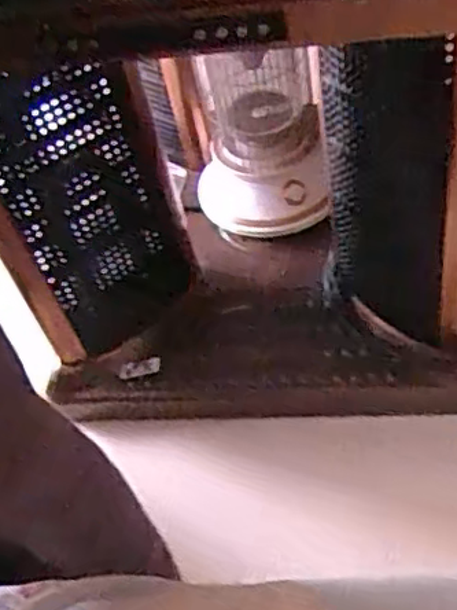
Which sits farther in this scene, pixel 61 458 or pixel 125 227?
pixel 125 227

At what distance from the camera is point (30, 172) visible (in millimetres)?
1003

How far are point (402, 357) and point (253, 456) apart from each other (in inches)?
10.48

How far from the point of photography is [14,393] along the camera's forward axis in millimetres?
703

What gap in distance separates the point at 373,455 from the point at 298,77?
59.0 cm

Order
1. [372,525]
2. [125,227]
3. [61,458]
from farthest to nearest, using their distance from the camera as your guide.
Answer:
[125,227] → [372,525] → [61,458]

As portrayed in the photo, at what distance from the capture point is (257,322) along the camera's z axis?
1248 mm

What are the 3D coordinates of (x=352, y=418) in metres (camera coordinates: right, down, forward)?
(0.185, 0.169, 1.141)

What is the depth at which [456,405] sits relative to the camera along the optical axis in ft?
3.54

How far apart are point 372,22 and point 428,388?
2.133 feet

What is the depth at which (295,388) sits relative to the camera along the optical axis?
3.843 ft

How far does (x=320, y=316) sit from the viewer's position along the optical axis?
122.0cm

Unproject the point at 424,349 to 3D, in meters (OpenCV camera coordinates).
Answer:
(0.290, 0.066, 1.119)

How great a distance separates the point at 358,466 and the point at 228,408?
223 mm

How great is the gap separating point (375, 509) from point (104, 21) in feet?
2.41

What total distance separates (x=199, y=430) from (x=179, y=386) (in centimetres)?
7.6

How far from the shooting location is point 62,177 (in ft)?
3.44

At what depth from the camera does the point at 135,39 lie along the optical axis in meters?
0.62

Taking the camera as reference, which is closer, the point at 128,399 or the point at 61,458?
the point at 61,458

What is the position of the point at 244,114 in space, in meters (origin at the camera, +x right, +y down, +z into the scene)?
(0.029, -0.314, 1.271)

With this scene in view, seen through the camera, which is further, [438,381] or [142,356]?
[142,356]

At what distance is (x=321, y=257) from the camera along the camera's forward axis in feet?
4.07

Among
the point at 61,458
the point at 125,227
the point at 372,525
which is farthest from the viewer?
the point at 125,227
